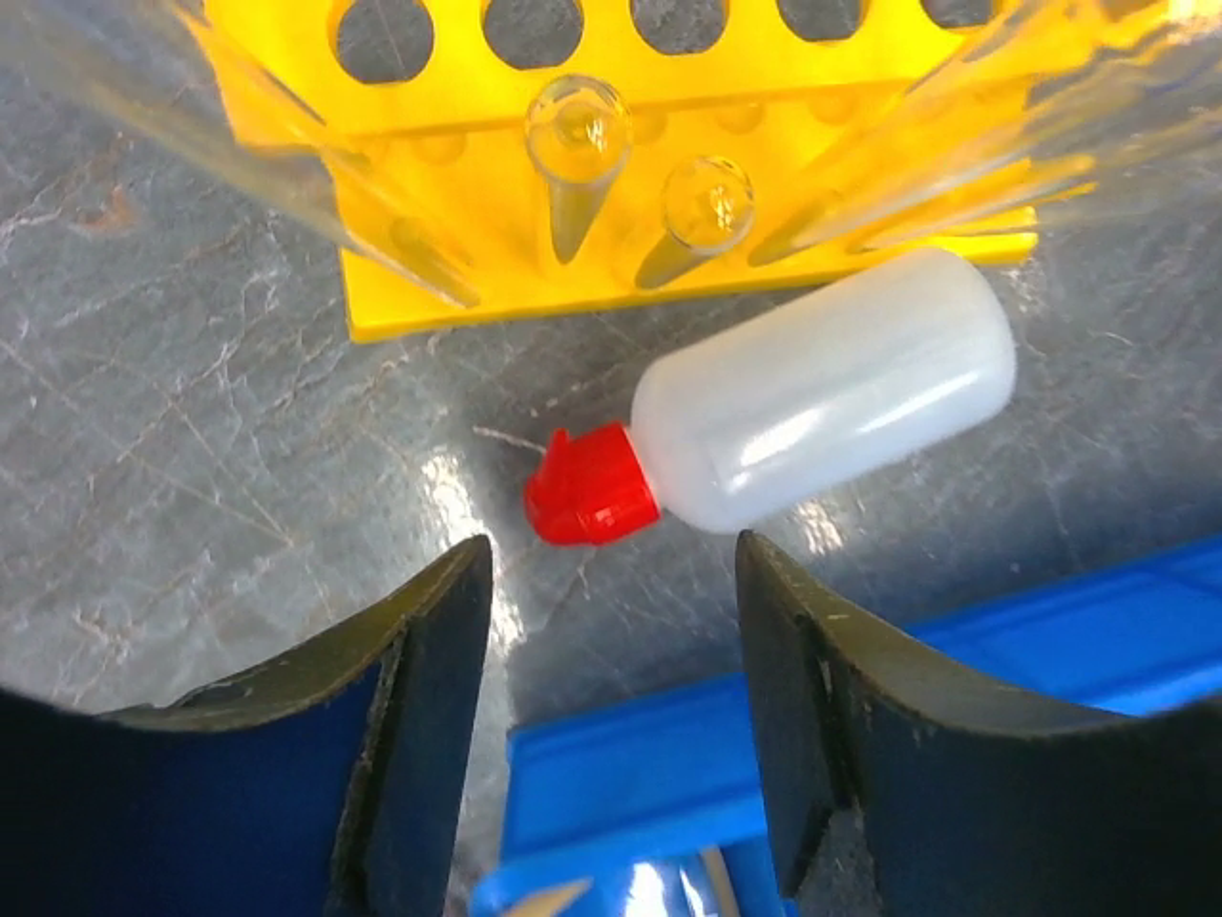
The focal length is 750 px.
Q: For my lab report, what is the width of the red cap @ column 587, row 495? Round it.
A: I'd put it at 4 centimeters.
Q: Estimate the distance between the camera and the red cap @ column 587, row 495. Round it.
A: Estimated at 22 centimeters.
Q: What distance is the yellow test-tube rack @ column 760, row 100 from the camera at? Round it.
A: The yellow test-tube rack @ column 760, row 100 sits about 17 centimeters away.
